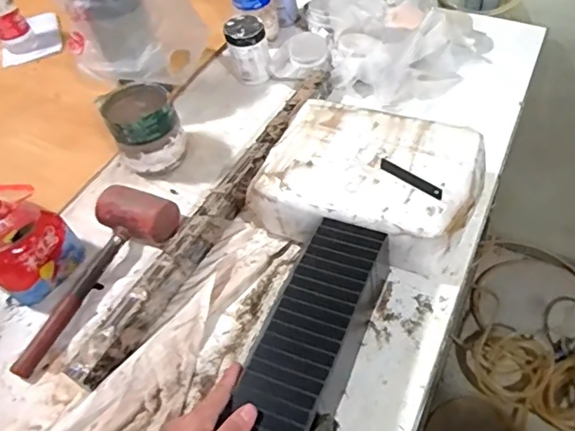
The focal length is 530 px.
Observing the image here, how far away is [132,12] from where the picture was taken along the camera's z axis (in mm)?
856

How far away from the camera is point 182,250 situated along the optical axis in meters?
0.733

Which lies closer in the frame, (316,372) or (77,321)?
(316,372)

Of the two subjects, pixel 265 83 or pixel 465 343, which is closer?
pixel 265 83

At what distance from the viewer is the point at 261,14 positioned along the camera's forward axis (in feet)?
3.313

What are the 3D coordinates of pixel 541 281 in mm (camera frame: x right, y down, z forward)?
(751, 195, 1491)

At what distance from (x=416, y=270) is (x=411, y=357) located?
115mm

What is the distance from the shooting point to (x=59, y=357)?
2.383 ft

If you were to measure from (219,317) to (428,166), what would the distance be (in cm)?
33.6

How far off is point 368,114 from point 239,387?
1.309 ft

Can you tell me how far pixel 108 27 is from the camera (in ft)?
2.832

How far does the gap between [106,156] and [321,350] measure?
1.893 ft

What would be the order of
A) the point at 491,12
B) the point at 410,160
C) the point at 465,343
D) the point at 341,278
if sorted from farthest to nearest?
1. the point at 465,343
2. the point at 491,12
3. the point at 410,160
4. the point at 341,278

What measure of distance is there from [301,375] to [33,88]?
788 mm

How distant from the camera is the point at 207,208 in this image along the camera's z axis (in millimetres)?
774

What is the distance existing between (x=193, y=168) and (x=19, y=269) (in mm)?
289

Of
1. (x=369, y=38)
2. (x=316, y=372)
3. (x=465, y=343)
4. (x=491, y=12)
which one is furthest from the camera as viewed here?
(x=465, y=343)

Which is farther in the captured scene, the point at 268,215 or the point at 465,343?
the point at 465,343

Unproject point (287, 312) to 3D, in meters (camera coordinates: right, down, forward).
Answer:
(0.004, 0.108, 0.612)

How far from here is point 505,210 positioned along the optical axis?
140.7cm

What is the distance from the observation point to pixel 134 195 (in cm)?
80.1

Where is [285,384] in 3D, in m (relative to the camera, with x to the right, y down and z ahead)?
(0.001, 0.170, 0.559)

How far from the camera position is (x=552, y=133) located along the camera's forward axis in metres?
1.187
